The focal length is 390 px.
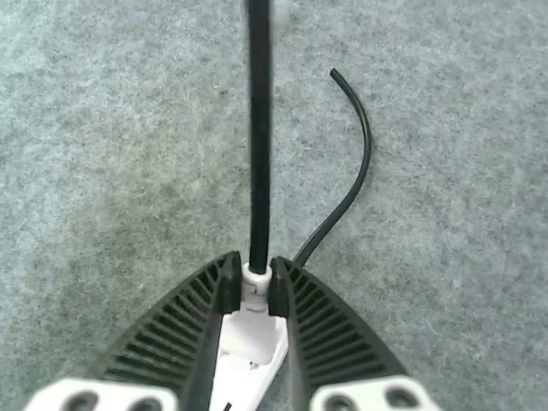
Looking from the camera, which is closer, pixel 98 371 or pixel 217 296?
pixel 98 371

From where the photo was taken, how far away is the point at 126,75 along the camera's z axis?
217 millimetres

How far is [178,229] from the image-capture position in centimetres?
18.5

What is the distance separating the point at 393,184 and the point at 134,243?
0.126 m

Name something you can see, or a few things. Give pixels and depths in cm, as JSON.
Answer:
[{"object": "white two-prong plug", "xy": [254, 276], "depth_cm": 12.0}]

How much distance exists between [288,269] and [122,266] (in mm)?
101

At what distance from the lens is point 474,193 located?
17.7cm

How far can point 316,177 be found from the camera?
0.613ft

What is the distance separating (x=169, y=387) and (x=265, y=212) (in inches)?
2.11

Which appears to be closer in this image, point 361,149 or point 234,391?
point 234,391

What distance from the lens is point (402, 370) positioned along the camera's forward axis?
8.1cm

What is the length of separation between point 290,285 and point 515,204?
122mm

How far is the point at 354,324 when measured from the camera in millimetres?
94

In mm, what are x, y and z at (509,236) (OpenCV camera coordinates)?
(99, 13, 169)

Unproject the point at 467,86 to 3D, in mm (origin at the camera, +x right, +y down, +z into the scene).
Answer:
(92, -59, 194)

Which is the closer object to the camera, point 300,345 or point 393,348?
point 300,345

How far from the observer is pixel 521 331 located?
0.157m

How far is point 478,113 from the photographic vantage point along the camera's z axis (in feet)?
0.620
